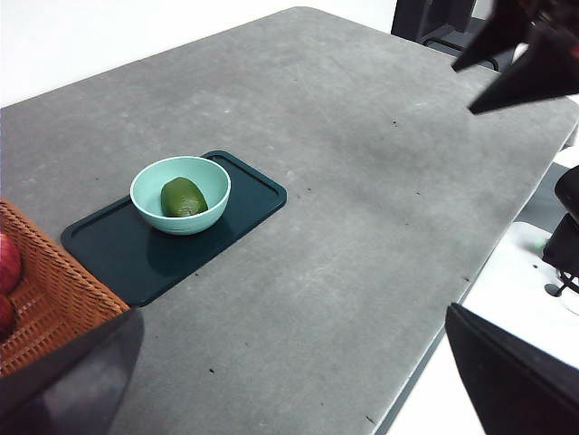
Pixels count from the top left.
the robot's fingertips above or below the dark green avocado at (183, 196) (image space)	below
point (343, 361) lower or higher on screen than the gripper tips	lower
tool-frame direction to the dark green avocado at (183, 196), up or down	down
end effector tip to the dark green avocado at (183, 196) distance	43.9 centimeters
